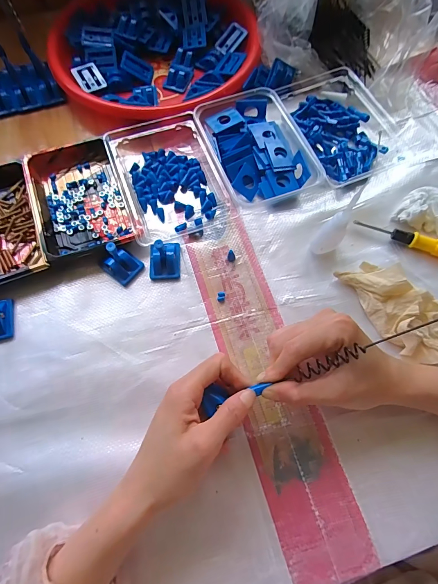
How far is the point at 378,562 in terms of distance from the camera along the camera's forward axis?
0.265 m

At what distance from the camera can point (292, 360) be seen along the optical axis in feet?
0.836

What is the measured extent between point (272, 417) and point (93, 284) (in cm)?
23.9

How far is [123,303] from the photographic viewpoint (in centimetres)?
35.2

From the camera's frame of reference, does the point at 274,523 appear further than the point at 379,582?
No

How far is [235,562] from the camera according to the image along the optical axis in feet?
0.868

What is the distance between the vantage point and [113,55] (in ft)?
1.547

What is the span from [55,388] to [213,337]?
0.164 metres

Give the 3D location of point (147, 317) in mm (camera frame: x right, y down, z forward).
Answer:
(-77, 27, 344)

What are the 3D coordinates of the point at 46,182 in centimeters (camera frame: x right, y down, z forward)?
(-22.2, -14.0, 40.9)

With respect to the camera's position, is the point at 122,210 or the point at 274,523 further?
the point at 122,210

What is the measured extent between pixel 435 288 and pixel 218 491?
31.3 cm

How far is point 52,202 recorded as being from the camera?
394mm

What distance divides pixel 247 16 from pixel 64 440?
2.044ft

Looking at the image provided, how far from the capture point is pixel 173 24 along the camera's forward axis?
0.472 metres

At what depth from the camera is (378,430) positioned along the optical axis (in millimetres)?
296

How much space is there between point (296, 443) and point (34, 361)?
272 millimetres

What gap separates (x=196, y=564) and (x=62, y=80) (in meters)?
0.582

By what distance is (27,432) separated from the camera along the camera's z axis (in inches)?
11.91

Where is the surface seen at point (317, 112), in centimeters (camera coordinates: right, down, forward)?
(13.4, -24.5, 43.5)

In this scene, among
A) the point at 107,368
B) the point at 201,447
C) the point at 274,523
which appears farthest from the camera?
the point at 107,368

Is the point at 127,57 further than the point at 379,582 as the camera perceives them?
Yes

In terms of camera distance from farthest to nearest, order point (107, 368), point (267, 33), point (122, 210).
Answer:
point (267, 33) → point (122, 210) → point (107, 368)
